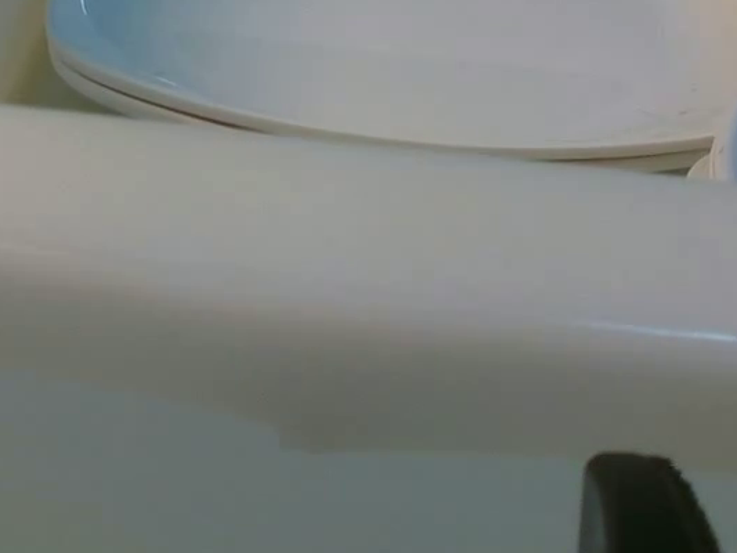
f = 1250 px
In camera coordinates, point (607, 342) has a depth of 11.7 cm.
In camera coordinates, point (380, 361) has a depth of 11.9 cm.
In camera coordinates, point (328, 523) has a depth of 16.6 cm.
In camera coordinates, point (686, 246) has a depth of 12.7 cm.
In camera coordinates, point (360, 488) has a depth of 15.9 cm.
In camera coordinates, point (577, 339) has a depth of 11.7 cm.
